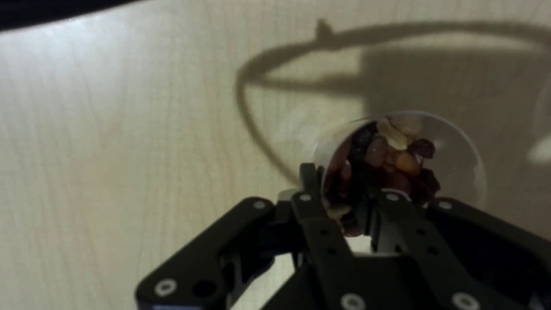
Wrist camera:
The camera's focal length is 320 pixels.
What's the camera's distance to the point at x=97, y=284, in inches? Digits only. 8.9
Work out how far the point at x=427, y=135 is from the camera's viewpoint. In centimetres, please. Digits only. 21.5
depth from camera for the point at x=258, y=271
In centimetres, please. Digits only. 11.9
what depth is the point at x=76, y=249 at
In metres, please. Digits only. 0.218
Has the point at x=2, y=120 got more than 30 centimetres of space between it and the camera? No.
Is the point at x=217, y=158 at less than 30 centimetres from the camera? Yes.
